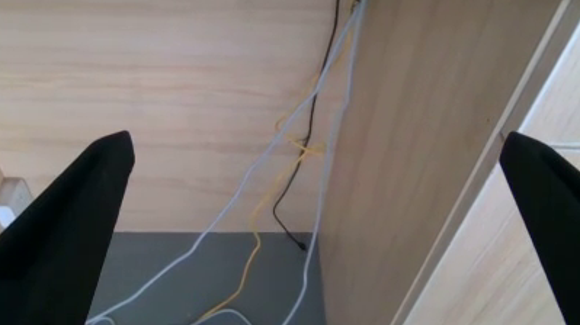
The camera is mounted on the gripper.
Operator: Compare pixel (343, 119) with pixel (478, 3): which one is closer to the camera?
Robot: pixel (478, 3)
Operator: Which is the more faraway one, pixel (461, 272) or pixel (380, 285)?
Robot: pixel (380, 285)
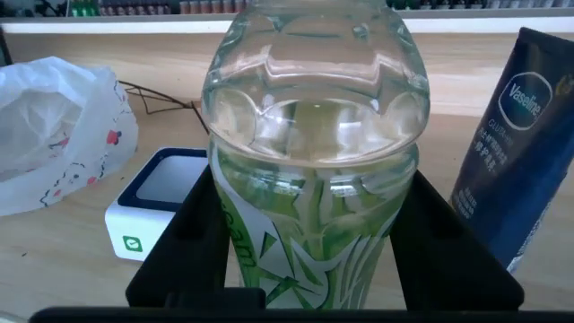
Operator: Compare pixel (482, 82) with pixel (529, 273): which one is closer to the camera?
Robot: pixel (529, 273)
Operator: Which is the more faraway one, pixel (157, 109) or pixel (40, 120)?
Robot: pixel (157, 109)
